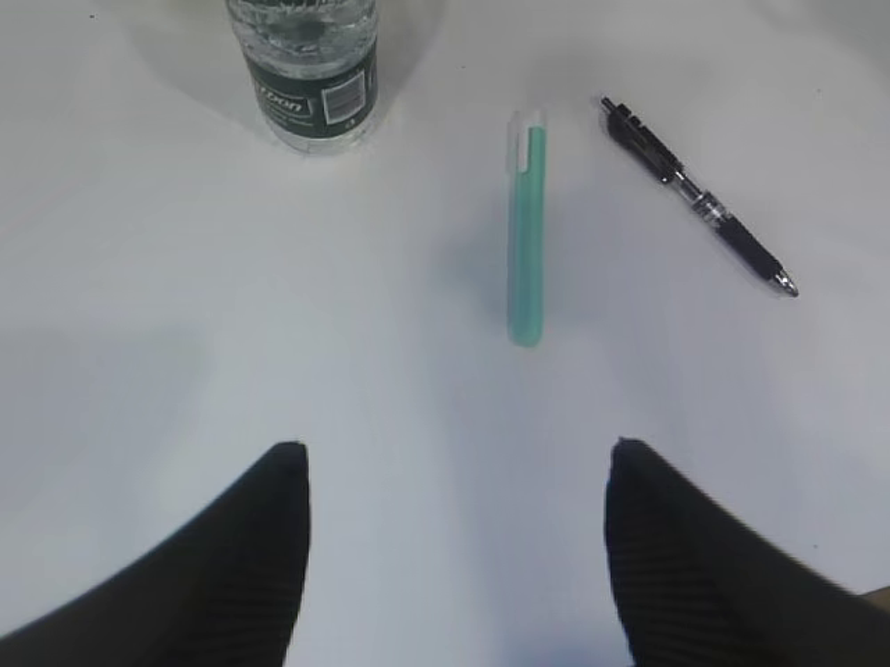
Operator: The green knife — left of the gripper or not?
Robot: nope
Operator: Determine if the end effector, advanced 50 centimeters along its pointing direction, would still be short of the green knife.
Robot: nope
